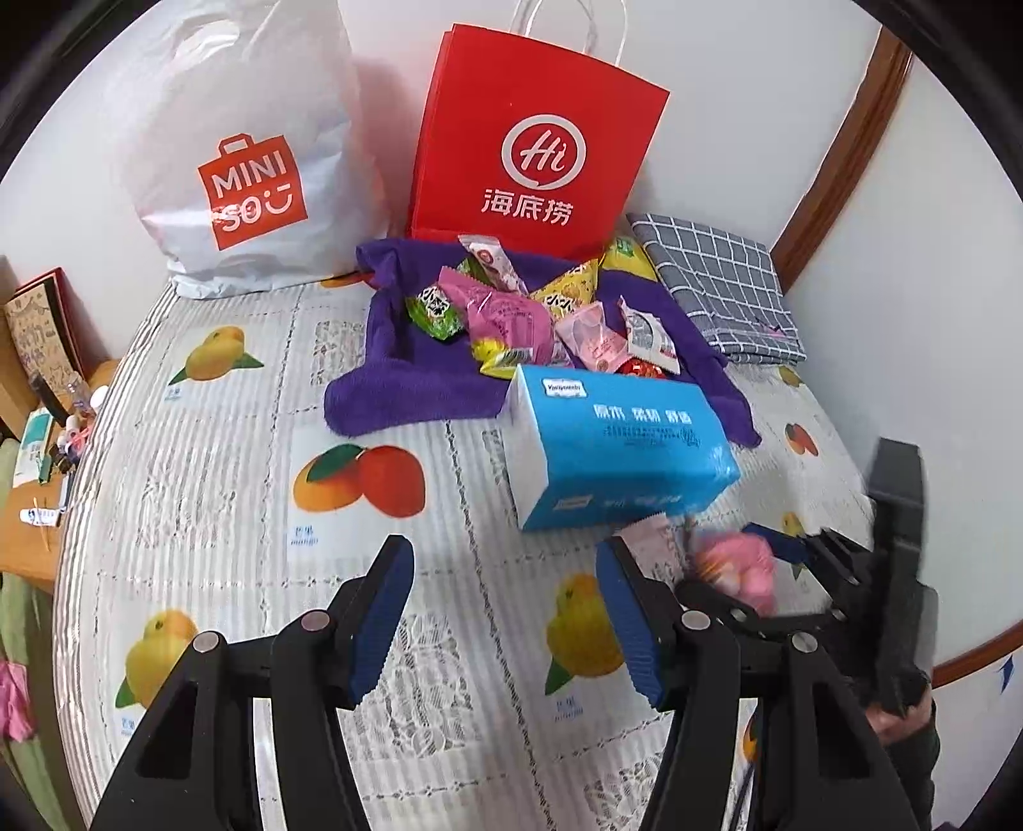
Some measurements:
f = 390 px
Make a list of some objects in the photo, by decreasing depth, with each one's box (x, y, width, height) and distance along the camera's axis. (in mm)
1. gray checkered cloth: [627, 214, 179, 150], 502 mm
2. yellow snack bag: [600, 237, 58, 44], 449 mm
3. yellow snack bag: [529, 258, 70, 64], 354 mm
4. white snack package: [618, 297, 62, 78], 337 mm
5. green snack bag: [405, 283, 59, 58], 306 mm
6. green snack bag: [456, 257, 37, 30], 295 mm
7. red paper bag: [408, 24, 260, 236], 294 mm
8. white snack package: [458, 234, 71, 62], 270 mm
9. yellow snack bag: [471, 338, 62, 42], 256 mm
10. purple towel: [324, 238, 437, 209], 242 mm
11. white snack package: [616, 512, 69, 75], 227 mm
12. blue tissue pack: [499, 365, 241, 166], 213 mm

